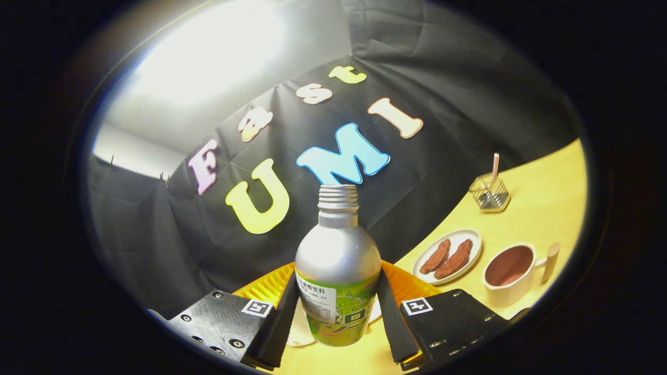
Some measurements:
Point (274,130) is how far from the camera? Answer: 76.7cm
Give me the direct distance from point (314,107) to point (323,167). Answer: 41.8cm
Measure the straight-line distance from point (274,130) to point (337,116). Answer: 32.5cm
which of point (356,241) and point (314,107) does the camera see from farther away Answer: point (314,107)
